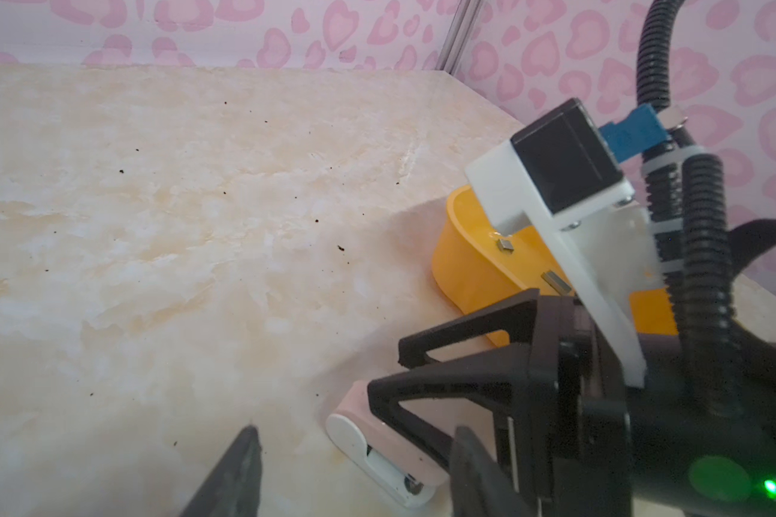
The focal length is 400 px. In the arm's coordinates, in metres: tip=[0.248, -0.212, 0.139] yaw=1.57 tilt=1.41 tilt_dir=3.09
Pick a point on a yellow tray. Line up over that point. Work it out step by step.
Yellow tray: pixel (477, 272)
Going straight down, the gripper lands: below the picture
Offset right in the picture ≈ 0.120 m
Offset up in the picture ≈ 0.167 m
Picture right, in the arm's axes = (cos(yaw), sin(yaw)) = (cos(1.57), sin(1.57)) = (0.001, 1.000)
Picture up, in the arm's axes = (-sin(yaw), cos(yaw)) = (-1.000, 0.001)
Move = offset right × picture right + offset up × picture up = 0.120 × (0.001, 1.000) + 0.167 × (-1.000, 0.001) = (-0.167, 0.120) m
Target = tip + move = (0.248, -0.212) + (-0.167, 0.120) = (0.081, -0.092) m
Distance to move = √((-0.167)² + 0.120²) = 0.206 m
Already lined up (within 0.02 m)? 0.206 ≥ 0.02, so no
